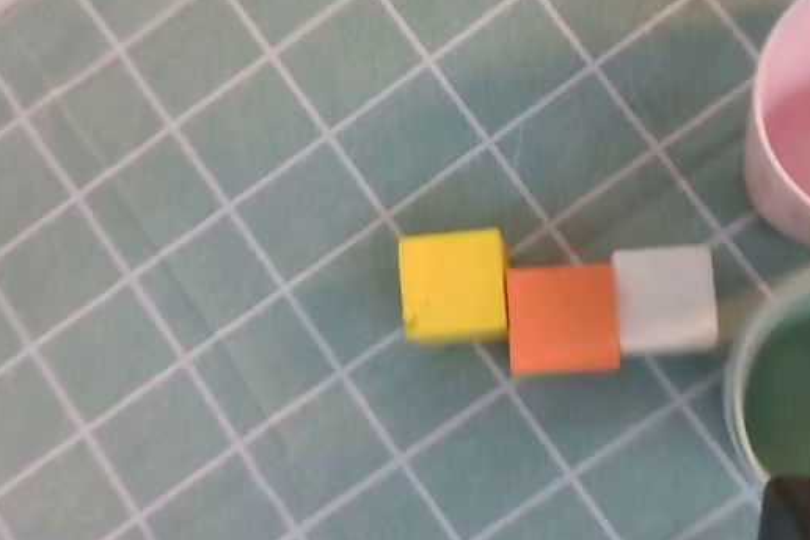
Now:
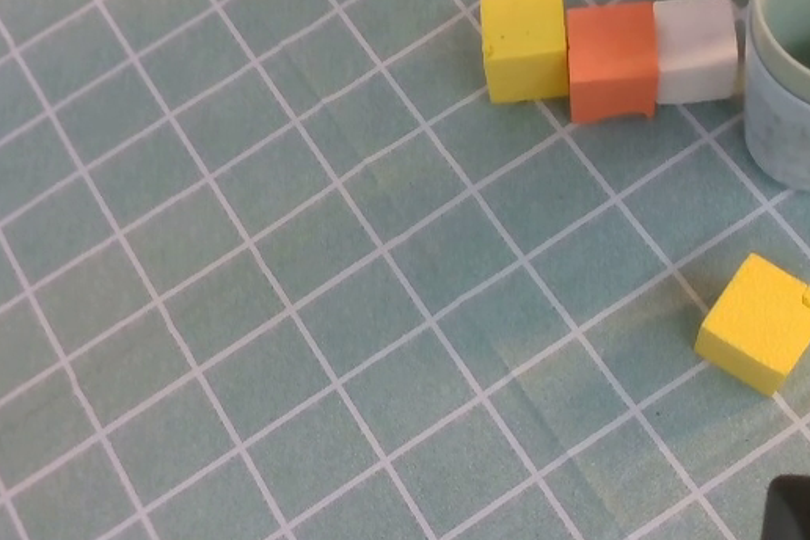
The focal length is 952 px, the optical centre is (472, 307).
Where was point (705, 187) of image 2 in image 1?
[673, 464]
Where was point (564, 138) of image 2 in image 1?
[508, 395]
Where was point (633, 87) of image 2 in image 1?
[587, 367]
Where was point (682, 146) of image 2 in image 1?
[649, 410]
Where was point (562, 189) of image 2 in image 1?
[506, 459]
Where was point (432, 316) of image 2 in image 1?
out of view
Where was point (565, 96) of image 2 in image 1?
[507, 339]
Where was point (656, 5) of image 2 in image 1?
[618, 259]
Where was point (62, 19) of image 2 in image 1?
out of view
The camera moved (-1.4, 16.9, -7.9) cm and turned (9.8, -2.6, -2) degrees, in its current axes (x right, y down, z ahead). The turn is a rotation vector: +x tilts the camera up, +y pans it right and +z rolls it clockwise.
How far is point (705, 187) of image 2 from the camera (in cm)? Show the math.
In image 1: (673, 464)
Lens distortion: small
With the camera's turn undone = (673, 464) rotated by (-9.8, 2.6, 2) degrees = (720, 649)
Parallax in y = 649 − 187 = 462 px
Pixels from centre = 649 − 307 = 342 px
Depth = (focal length × move down − pixels from centre × move ahead) ÷ parallax = (952 × 16.9 − 342 × (-7.9)) ÷ 462 = (16088.8 − (-2701.8)) ÷ 462 = 18790.6 ÷ 462 = 40.7 cm
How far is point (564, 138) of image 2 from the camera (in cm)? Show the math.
In image 1: (508, 395)
Lens distortion: small
With the camera's turn undone = (508, 395) rotated by (-9.8, 2.6, 2) degrees = (547, 566)
Parallax in y = 566 − 138 = 428 px
Pixels from centre = 566 − 307 = 259 px
Depth = (focal length × move down − pixels from centre × move ahead) ÷ parallax = (952 × 16.9 − 259 × (-7.9)) ÷ 428 = (16088.8 − (-2046.1)) ÷ 428 = 18134.9 ÷ 428 = 42.4 cm
